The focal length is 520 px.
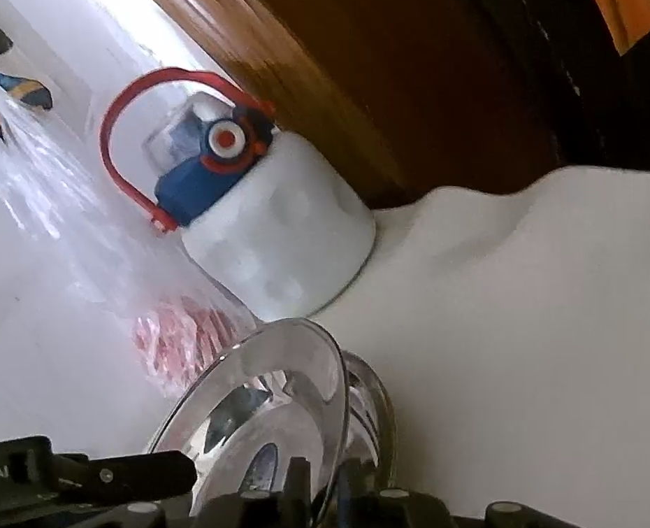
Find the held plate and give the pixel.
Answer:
(260, 414)

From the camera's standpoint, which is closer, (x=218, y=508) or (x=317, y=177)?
(x=218, y=508)

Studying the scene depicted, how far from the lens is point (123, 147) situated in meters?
0.33

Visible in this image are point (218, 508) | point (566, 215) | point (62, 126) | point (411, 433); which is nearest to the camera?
point (218, 508)

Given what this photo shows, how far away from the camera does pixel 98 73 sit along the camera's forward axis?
1.250ft

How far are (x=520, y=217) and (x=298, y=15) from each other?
199mm

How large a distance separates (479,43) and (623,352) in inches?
13.84

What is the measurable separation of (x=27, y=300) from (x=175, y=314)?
127 millimetres

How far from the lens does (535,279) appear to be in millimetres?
224

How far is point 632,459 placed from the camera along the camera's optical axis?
5.31 inches

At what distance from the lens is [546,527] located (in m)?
0.07

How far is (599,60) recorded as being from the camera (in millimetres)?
482

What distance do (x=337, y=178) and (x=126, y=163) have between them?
0.14 metres

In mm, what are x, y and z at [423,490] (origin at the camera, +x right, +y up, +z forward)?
(39, -86, 183)

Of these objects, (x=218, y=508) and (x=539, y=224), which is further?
(x=539, y=224)

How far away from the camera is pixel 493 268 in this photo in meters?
0.25

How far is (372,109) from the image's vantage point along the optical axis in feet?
1.17

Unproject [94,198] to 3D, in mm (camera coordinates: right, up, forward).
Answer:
(-135, 42, 283)
